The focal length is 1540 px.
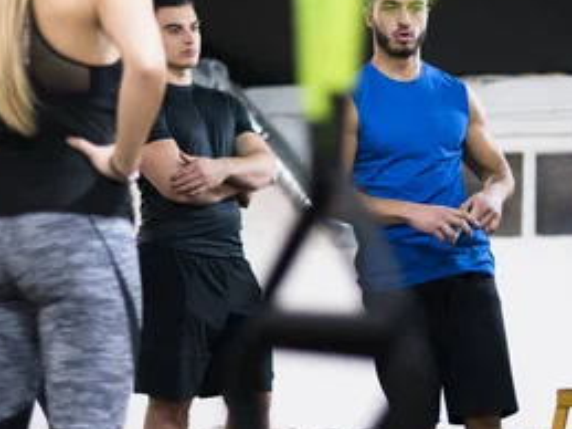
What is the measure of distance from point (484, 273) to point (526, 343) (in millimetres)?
4603

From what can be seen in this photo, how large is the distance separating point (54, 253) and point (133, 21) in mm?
300

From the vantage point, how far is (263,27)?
23.6 feet

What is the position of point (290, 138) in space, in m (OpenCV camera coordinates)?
(0.02, -0.36, 7.32)

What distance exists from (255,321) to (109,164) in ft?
1.59

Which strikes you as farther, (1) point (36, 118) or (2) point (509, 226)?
(2) point (509, 226)

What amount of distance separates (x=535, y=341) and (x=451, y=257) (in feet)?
15.2

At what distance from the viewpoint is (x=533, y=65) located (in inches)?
295

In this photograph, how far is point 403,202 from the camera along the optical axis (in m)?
2.96

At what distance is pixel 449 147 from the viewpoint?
3.15 m

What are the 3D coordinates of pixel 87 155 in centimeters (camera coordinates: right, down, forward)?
(-25, -7, 192)

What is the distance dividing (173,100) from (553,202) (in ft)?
15.3

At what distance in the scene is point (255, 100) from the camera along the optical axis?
26.1ft

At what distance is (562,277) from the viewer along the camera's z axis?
763 cm

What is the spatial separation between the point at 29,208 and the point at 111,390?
245 millimetres

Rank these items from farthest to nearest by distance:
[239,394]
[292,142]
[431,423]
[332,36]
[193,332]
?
[292,142] > [193,332] > [431,423] > [239,394] > [332,36]

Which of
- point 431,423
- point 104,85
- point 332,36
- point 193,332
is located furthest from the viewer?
point 193,332

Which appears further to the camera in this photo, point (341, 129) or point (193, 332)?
point (193, 332)

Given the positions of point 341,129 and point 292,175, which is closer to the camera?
point 341,129

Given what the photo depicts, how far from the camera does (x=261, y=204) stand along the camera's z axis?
8.17 m

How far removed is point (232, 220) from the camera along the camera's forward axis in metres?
3.51

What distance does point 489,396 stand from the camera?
306cm

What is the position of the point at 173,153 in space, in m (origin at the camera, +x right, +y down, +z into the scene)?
(-0.22, -0.12, 3.06)
